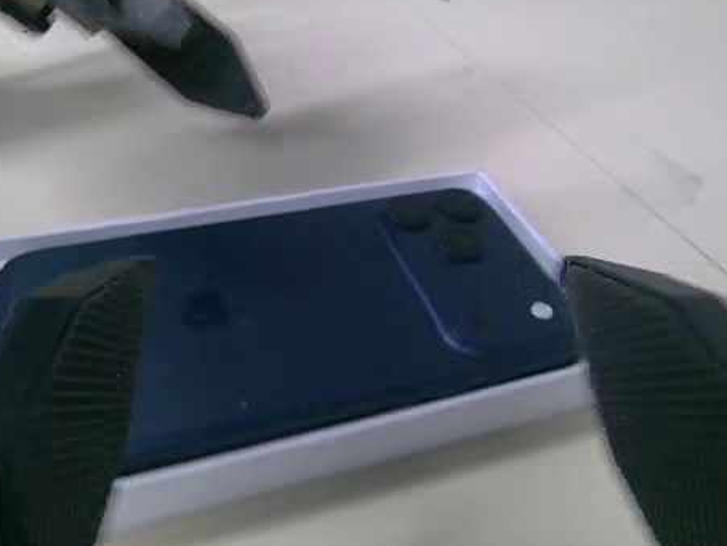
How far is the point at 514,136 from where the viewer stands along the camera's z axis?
286mm

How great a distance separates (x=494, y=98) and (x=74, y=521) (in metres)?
0.285

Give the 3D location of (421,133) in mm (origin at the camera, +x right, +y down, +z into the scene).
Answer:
(26, -62, 281)

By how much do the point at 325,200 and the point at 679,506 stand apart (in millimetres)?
155

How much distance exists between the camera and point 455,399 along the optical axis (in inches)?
6.55

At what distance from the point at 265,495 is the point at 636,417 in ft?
0.304

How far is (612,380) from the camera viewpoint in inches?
3.53

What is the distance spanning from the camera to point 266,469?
15.0 centimetres

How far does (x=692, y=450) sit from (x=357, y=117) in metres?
0.233

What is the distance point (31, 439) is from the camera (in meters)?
0.059

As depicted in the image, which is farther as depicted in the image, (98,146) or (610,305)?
(98,146)

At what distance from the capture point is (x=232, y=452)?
0.149 m

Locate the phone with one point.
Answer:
(276, 316)

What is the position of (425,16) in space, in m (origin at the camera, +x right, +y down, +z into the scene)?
(0.037, -0.155, 0.379)

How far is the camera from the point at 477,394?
6.61 inches

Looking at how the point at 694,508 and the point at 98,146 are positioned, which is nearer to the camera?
the point at 694,508

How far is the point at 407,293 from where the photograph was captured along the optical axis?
18.4cm

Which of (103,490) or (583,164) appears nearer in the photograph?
(103,490)
